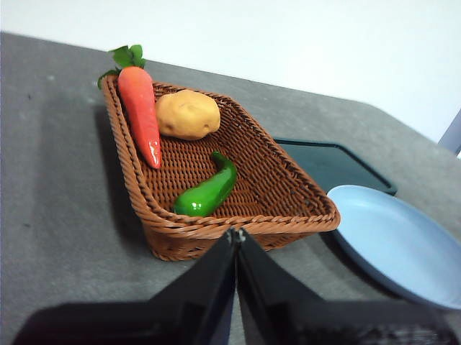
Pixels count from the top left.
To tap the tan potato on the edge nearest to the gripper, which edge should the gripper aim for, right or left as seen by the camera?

right

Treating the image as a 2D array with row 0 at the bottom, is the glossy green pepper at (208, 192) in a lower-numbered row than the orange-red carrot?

yes

